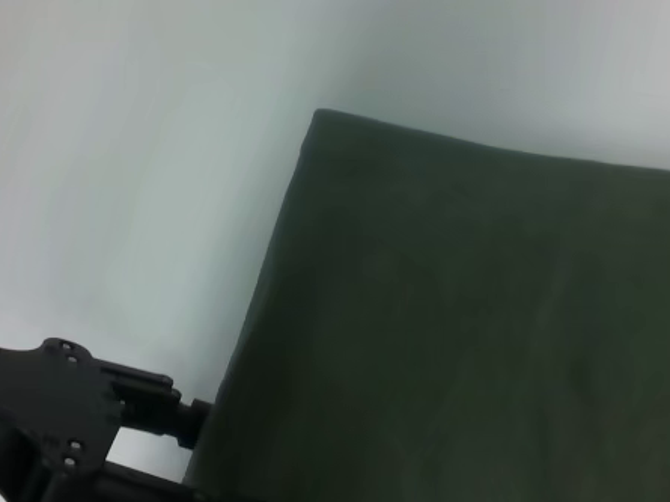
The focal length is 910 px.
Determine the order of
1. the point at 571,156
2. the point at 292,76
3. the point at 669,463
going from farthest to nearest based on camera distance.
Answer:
the point at 292,76 > the point at 571,156 > the point at 669,463

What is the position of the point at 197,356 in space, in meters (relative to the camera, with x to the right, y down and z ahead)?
(-0.058, 0.045, 0.381)

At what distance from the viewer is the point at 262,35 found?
42.2 cm

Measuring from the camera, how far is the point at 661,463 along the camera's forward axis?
0.28m

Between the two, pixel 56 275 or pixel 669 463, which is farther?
pixel 56 275

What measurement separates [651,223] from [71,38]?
311 mm

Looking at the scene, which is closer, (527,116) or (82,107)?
(527,116)

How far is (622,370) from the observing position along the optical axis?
29.7cm

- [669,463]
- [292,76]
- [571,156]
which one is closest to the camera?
[669,463]

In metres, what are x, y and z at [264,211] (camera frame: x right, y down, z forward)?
(-0.030, -0.017, 0.391)

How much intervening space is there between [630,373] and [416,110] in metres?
0.14

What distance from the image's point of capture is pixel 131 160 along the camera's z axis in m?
0.43

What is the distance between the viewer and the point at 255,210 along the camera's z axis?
1.290 ft

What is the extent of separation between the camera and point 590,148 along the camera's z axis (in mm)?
343

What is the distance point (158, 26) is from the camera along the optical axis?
0.45 metres

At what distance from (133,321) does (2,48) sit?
0.20 meters

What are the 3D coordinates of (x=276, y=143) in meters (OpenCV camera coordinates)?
(-0.026, -0.047, 0.400)

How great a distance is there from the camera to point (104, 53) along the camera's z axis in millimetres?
462

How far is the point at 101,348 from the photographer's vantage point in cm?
40.2

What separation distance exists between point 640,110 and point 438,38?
0.291 feet

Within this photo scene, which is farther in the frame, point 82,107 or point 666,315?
point 82,107

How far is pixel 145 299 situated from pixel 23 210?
0.319 ft

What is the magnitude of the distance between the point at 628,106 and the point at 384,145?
0.295ft
